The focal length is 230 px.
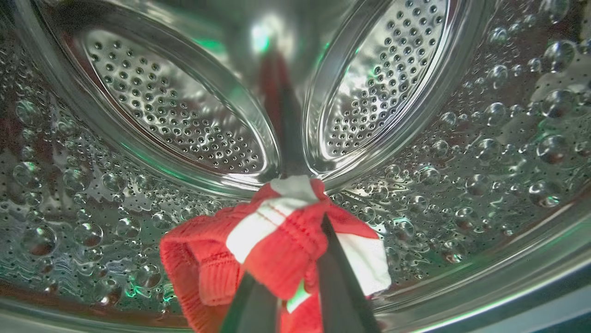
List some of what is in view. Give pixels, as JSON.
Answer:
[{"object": "red-and-white garment", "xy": [277, 240]}, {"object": "drum", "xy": [139, 115]}]

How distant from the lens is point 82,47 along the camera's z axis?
22.0 cm

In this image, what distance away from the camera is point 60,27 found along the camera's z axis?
205 millimetres

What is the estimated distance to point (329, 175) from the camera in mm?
366

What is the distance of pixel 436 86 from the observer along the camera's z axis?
0.264m

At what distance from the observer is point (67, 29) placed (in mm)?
209
